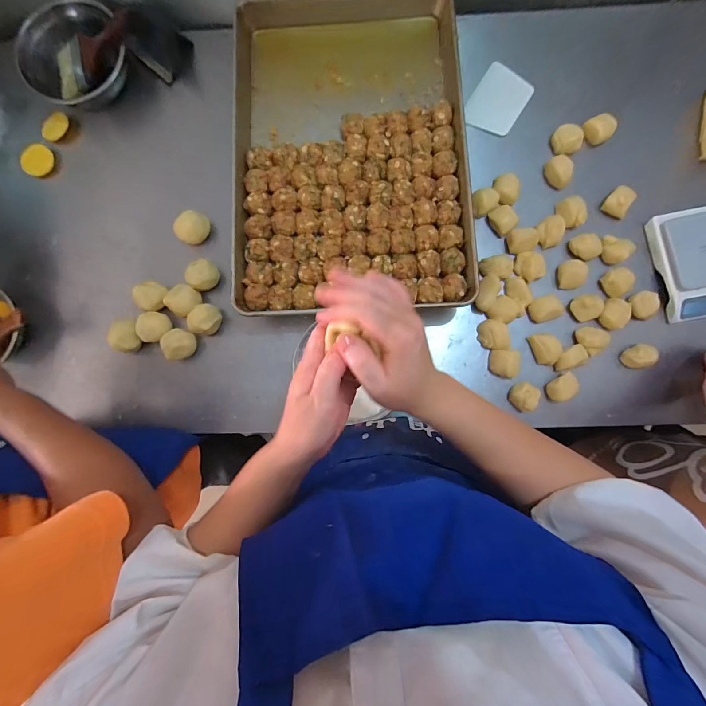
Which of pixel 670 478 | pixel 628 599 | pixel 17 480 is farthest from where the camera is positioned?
pixel 670 478

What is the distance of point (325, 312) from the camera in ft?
0.981

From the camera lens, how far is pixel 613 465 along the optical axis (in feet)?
2.094

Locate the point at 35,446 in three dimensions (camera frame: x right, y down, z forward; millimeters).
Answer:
(-343, 102, 372)

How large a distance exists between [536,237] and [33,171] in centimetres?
93.8

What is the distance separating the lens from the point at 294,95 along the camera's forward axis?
0.657 metres

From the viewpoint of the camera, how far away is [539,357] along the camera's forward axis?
0.599 meters

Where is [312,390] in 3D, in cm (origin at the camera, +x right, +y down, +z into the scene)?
(-3.4, 3.2, 28.6)

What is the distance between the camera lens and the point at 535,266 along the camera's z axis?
1.957 feet

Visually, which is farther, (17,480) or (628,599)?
(17,480)

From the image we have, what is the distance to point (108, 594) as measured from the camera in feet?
0.893

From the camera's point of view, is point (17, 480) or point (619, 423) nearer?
point (17, 480)

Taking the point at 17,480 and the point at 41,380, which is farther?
the point at 41,380

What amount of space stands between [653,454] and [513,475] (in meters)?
0.466

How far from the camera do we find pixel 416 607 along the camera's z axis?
17.5 centimetres

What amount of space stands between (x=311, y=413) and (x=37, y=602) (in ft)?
0.708

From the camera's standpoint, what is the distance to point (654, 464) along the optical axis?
0.575m

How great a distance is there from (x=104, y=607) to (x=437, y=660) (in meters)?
0.260

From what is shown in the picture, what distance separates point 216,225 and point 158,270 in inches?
5.62

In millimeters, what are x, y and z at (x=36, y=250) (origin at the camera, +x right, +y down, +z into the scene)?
(-617, -199, 670)

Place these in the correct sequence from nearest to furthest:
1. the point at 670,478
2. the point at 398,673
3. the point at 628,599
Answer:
the point at 398,673, the point at 628,599, the point at 670,478

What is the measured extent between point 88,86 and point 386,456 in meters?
0.855

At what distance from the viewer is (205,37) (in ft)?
2.245
